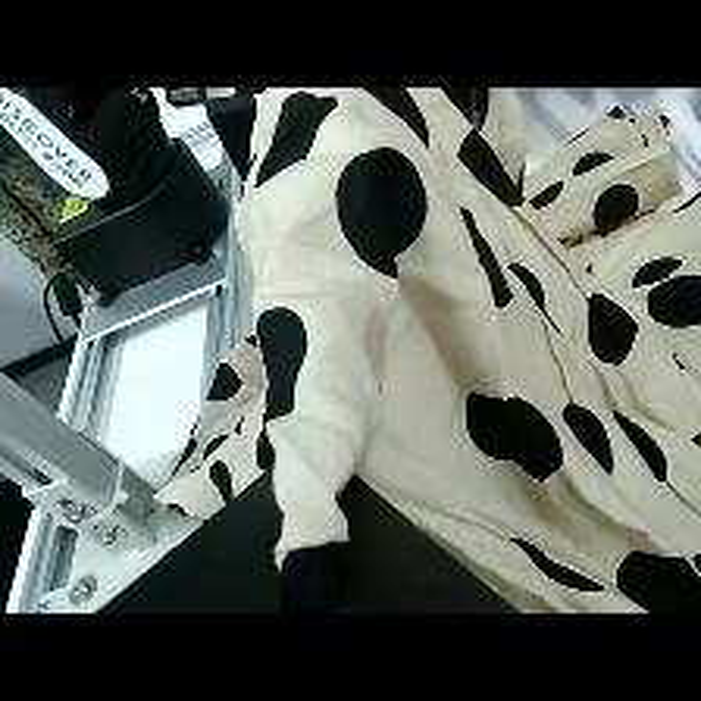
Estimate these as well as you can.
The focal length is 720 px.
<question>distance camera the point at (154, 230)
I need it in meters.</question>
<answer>~0.592 m</answer>
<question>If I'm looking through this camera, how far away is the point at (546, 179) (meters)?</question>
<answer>~0.470 m</answer>
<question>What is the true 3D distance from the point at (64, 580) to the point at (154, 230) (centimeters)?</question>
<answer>~28.4 cm</answer>
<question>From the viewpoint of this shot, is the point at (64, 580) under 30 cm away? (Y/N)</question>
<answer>N</answer>
